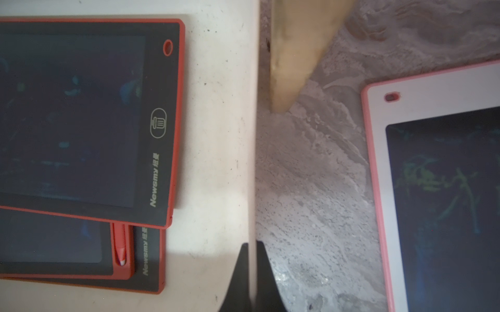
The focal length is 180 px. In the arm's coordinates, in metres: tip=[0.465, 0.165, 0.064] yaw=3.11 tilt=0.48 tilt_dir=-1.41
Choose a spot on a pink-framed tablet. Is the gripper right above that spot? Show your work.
Pink-framed tablet: pixel (433, 115)
Where the gripper would land: (256, 221)
Error right in the picture ≈ 0.124 m
Error up in the picture ≈ 0.078 m
Picture right, in the arm's axes = (cos(yaw), sin(yaw)) = (cos(3.11), sin(3.11)) = (-1.000, 0.032)
Picture up, in the arm's axes = (-sin(yaw), cos(yaw)) = (-0.032, -1.000)
Move = error right * picture right + error up * picture up = 0.124 * (-1.000, 0.032) + 0.078 * (-0.032, -1.000) = (-0.126, -0.074) m
Target = tip + move = (0.465, 0.165) + (-0.126, -0.074) = (0.339, 0.091) m
Distance to move = sqrt((-0.126)^2 + (-0.074)^2) = 0.146 m
Lined up (within 0.02 m)? 0.146 >= 0.02, so no
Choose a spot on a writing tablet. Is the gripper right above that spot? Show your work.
Writing tablet: pixel (91, 76)
Where the gripper would land: (256, 221)
Error right in the picture ≈ -0.119 m
Error up in the picture ≈ 0.101 m
Picture right, in the arm's axes = (cos(yaw), sin(yaw)) = (cos(3.11), sin(3.11)) = (-1.000, 0.032)
Picture up, in the arm's axes = (-sin(yaw), cos(yaw)) = (-0.032, -1.000)
Move = error right * picture right + error up * picture up = -0.119 * (-1.000, 0.032) + 0.101 * (-0.032, -1.000) = (0.116, -0.105) m
Target = tip + move = (0.465, 0.165) + (0.116, -0.105) = (0.581, 0.060) m
Distance to move = sqrt(0.116^2 + (-0.105)^2) = 0.156 m
Lined up (within 0.02 m)? 0.156 >= 0.02, so no
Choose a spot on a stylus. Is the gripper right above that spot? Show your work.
Stylus: pixel (118, 226)
Where the gripper would land: (256, 221)
Error right in the picture ≈ -0.103 m
Error up in the picture ≈ -0.001 m
Picture right, in the arm's axes = (cos(yaw), sin(yaw)) = (cos(3.11), sin(3.11)) = (-1.000, 0.032)
Picture up, in the arm's axes = (-sin(yaw), cos(yaw)) = (-0.032, -1.000)
Move = error right * picture right + error up * picture up = -0.103 * (-1.000, 0.032) + (-0.001) * (-0.032, -1.000) = (0.103, -0.002) m
Target = tip + move = (0.465, 0.165) + (0.103, -0.002) = (0.568, 0.163) m
Distance to move = sqrt(0.103^2 + (-0.002)^2) = 0.103 m
Lined up (within 0.02 m)? 0.103 >= 0.02, so no
